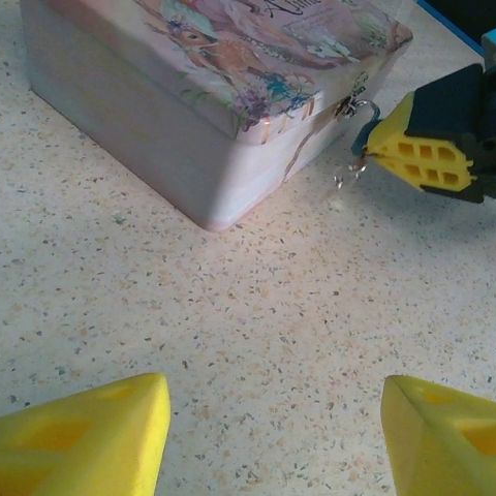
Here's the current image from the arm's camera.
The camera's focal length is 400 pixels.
offset to the pink box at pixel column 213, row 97, gripper frame ... 31 millimeters to the left, 49 millimeters up, 137 millimeters forward
